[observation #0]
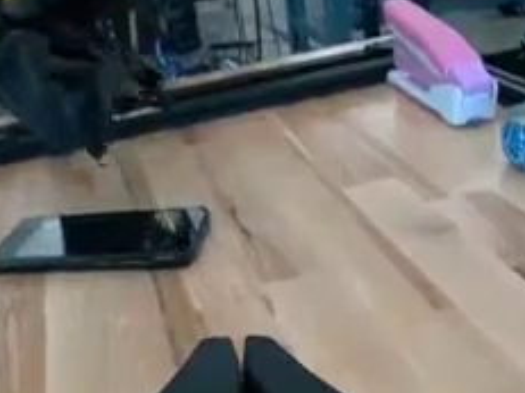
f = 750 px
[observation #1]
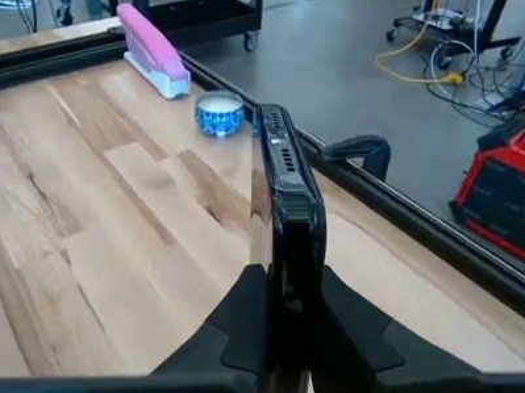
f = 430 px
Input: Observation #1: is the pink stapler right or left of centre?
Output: left
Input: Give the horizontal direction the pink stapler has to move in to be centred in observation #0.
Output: left
